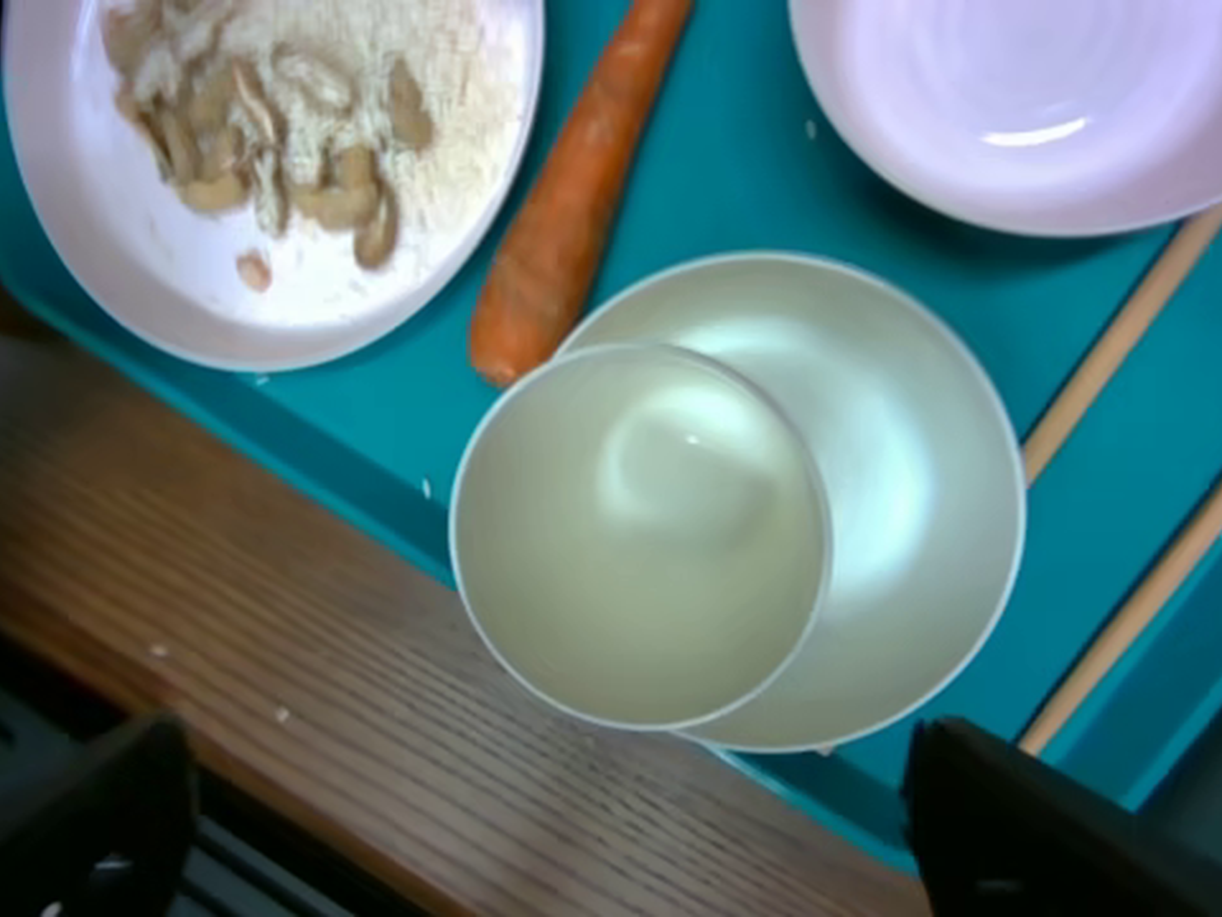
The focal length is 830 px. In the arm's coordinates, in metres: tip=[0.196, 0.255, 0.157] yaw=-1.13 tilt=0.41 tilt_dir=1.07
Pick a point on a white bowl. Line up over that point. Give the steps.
White bowl: pixel (640, 518)
Spot straight below the gripper: (656, 570)
Offset right in the image ≈ -0.004 m
Offset up in the image ≈ 0.011 m
Image right, in the arm's axes = (cos(yaw), sin(yaw)) = (cos(-1.13), sin(-1.13)) = (0.427, -0.904)
Image up, in the arm's axes = (-sin(yaw), cos(yaw)) = (0.904, 0.427)
Move = offset right · image right + offset up · image up = -0.004 · (0.427, -0.904) + 0.011 · (0.904, 0.427) = (0.008, 0.008) m
Target = tip + move = (0.196, 0.255) + (0.008, 0.008) = (0.204, 0.263) m
Distance to move = √(0.008² + 0.008²) = 0.011 m
Already lined up (within 0.02 m)? 0.011 < 0.02, so yes
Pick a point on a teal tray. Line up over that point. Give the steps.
Teal tray: pixel (747, 179)
Spot straight below the gripper: (656, 570)
Offset right in the image ≈ 0.015 m
Offset up in the image ≈ 0.098 m
Image right, in the arm's axes = (cos(yaw), sin(yaw)) = (cos(-1.13), sin(-1.13)) = (0.427, -0.904)
Image up, in the arm's axes = (-sin(yaw), cos(yaw)) = (0.904, 0.427)
Move = offset right · image right + offset up · image up = 0.015 · (0.427, -0.904) + 0.098 · (0.904, 0.427) = (0.095, 0.028) m
Target = tip + move = (0.196, 0.255) + (0.095, 0.028) = (0.291, 0.283) m
Distance to move = √(0.095² + 0.028²) = 0.099 m
Already lined up (within 0.02 m)? 0.099 ≥ 0.02, so no
